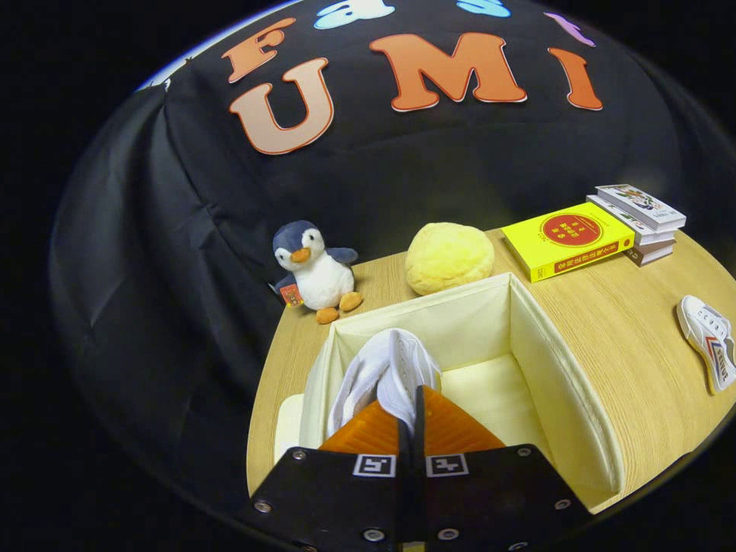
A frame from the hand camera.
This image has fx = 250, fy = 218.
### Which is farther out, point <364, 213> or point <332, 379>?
point <364, 213>

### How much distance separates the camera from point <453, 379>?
0.300 metres

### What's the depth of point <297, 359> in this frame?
0.462 metres

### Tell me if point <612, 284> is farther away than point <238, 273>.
no

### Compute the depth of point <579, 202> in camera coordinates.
0.527 metres

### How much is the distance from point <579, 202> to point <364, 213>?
0.657 metres

